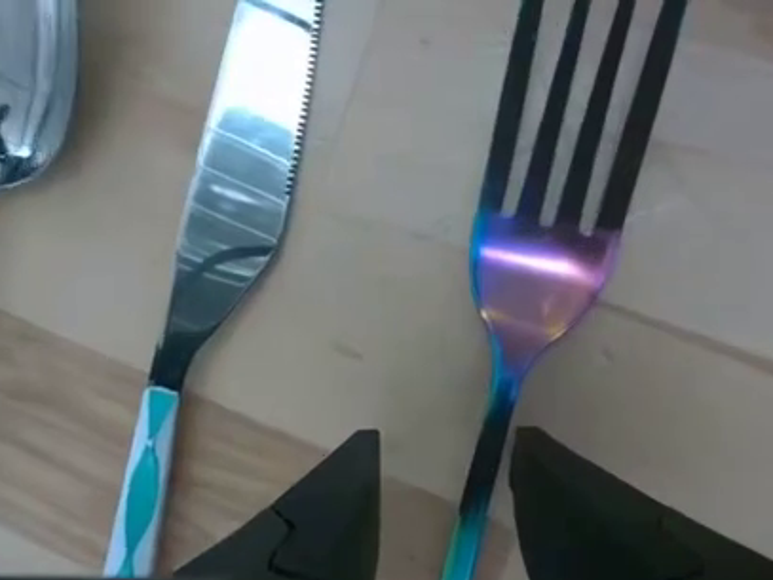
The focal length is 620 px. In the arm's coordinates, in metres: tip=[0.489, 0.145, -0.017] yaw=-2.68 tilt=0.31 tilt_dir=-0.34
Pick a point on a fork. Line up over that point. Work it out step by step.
Fork: pixel (540, 286)
Where the gripper would land: (448, 451)
Error right in the image ≈ 0.015 m
Error up in the image ≈ 0.030 m
Image right, in the arm's axes = (cos(yaw), sin(yaw)) = (cos(-2.68), sin(-2.68)) = (-0.895, -0.445)
Image up, in the arm's axes = (-sin(yaw), cos(yaw)) = (0.445, -0.895)
Move = error right · image right + error up · image up = 0.015 · (-0.895, -0.445) + 0.030 · (0.445, -0.895) = (0.000, -0.034) m
Target = tip + move = (0.489, 0.145) + (0.000, -0.034) = (0.489, 0.111) m
Length of the move = √(0.000² + (-0.034)²) = 0.034 m
Lined up before moving (within 0.02 m)? 0.034 ≥ 0.02, so no
